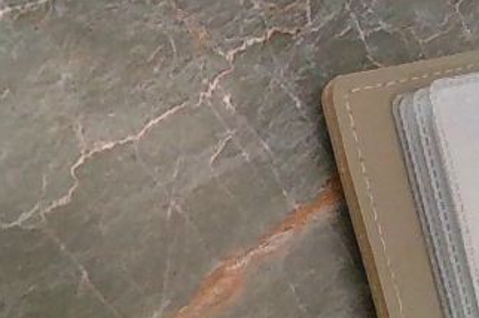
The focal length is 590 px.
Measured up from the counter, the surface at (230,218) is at 0 millimetres.
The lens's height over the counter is 98 millimetres.
